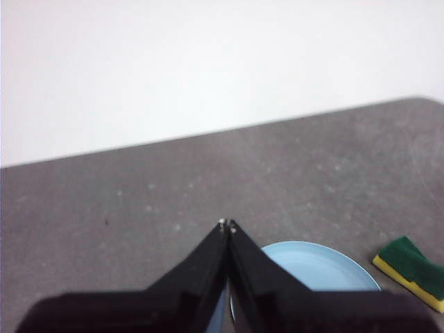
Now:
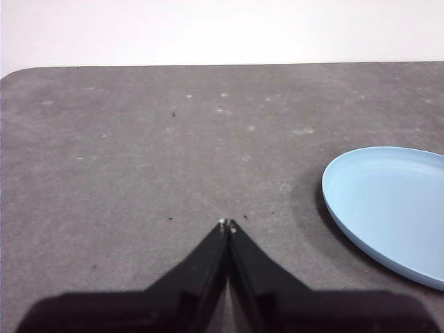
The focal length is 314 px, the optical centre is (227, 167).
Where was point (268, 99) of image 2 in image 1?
[191, 185]
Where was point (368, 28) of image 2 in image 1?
[270, 96]
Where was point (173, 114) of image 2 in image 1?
[106, 222]
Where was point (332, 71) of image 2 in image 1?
[245, 139]
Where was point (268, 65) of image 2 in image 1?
[190, 138]
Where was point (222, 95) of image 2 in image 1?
[150, 187]
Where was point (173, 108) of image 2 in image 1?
[106, 213]
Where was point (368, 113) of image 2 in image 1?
[272, 190]
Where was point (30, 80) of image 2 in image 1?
out of view
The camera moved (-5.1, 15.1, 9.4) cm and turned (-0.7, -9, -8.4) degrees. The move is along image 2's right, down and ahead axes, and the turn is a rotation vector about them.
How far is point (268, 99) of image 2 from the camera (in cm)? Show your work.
Same point in image 1: (191, 185)
Lens distortion: small
Corrected for the turn = (191, 185) rotated by (0.7, 9, 8.4) degrees = (238, 179)
Parallax in y = 179 − 99 = 80 px
Pixels from centre = 179 − 167 = 12 px
Depth = (focal length × move down − pixels from centre × move ahead) / parallax = (314 × 15.1 − 12 × 9.4) / 80 = (4741.4 − 112.8) / 80 = 4628.6 / 80 = 57.9 cm
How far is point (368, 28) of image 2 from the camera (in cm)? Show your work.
Same point in image 1: (270, 96)
Lens distortion: small
Corrected for the turn = (270, 96) rotated by (0.7, 9, 8.4) degrees = (333, 100)
Parallax in y = 100 − 28 = 72 px
Pixels from centre = 100 − 167 = -67 px
Depth = (focal length × move down − pixels from centre × move ahead) / parallax = (314 × 15.1 − (-67) × 9.4) / 72 = (4741.4 − (-629.8)) / 72 = 5371.2 / 72 = 74.6 cm
